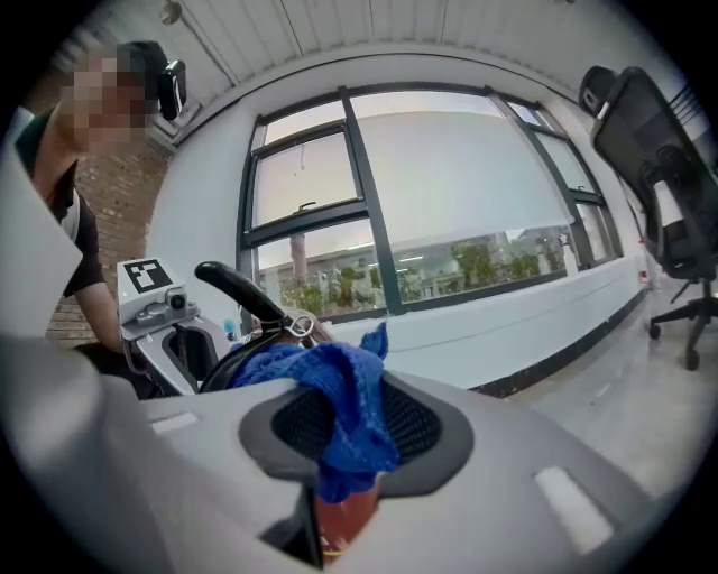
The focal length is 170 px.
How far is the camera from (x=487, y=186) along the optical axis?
922 millimetres

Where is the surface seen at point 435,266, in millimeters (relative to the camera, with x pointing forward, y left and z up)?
(925, -432, 117)

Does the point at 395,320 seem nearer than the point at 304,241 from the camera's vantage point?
Yes

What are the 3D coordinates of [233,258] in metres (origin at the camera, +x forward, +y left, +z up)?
(0.965, 0.848, 0.188)

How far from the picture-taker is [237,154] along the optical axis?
0.965 m

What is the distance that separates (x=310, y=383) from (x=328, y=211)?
1041mm

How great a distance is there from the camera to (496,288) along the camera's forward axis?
2.635 ft

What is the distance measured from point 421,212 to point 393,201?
0.185 meters

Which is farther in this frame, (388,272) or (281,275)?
(281,275)

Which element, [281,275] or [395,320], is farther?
[281,275]

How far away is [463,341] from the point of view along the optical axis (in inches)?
20.94

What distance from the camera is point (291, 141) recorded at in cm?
108.8

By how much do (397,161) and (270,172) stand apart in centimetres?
98.5

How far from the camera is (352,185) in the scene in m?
1.010

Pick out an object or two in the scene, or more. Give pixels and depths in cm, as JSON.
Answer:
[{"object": "black lever", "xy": [241, 294], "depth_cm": 10.4}]

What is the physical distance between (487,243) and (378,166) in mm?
871

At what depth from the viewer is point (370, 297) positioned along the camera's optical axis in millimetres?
964

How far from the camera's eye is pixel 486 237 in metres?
0.902
